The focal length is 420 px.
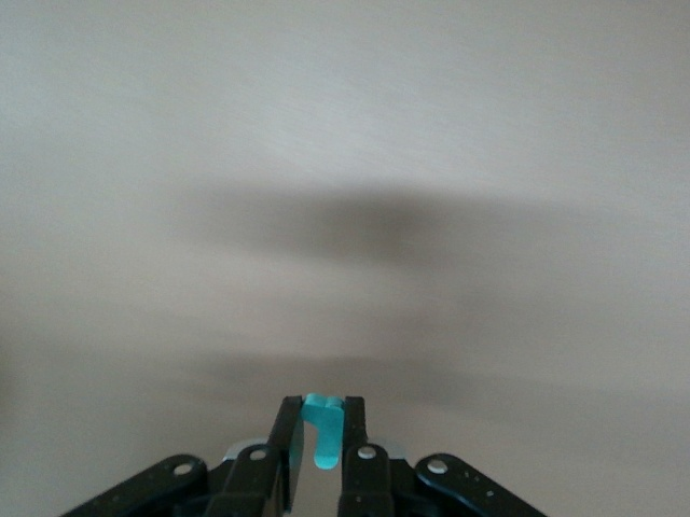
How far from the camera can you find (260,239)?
204 mm

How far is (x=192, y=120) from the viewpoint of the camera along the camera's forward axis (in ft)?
0.64

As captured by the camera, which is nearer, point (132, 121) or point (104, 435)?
point (132, 121)

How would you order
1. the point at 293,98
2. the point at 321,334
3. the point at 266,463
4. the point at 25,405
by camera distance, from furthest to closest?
the point at 25,405 > the point at 321,334 > the point at 293,98 > the point at 266,463

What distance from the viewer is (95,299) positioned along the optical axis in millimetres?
217

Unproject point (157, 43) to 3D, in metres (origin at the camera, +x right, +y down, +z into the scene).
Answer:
(-0.087, -0.100, 0.188)

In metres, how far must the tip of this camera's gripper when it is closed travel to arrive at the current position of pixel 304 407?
0.02

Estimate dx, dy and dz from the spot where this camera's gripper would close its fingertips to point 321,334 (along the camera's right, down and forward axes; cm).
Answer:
(-0.3, -2.6, 4.8)

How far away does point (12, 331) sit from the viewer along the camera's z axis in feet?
0.73

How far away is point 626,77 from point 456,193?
86 mm

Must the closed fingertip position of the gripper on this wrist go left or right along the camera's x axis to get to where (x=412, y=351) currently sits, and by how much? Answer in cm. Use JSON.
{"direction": "right", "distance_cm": 4.3}

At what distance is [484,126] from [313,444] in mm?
183

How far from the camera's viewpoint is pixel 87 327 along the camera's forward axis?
22.0 cm

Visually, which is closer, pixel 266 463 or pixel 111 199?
pixel 266 463

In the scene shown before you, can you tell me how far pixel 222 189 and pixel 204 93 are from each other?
0.04m

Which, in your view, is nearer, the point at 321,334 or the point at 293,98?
the point at 293,98

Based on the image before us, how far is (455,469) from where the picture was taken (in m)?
0.11

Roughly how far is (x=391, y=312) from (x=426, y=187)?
63 millimetres

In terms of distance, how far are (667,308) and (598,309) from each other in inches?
1.25

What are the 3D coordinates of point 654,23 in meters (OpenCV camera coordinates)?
(0.128, -0.100, 0.174)

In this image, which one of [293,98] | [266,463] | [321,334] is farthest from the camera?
[321,334]

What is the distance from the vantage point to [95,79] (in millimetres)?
193

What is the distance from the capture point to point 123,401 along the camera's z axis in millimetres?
228

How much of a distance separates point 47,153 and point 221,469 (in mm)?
178

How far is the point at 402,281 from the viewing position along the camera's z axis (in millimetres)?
204

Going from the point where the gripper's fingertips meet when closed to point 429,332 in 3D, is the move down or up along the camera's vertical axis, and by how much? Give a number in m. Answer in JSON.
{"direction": "up", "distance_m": 0.028}

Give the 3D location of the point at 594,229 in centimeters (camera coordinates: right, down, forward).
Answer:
(11.4, -1.5, 19.2)
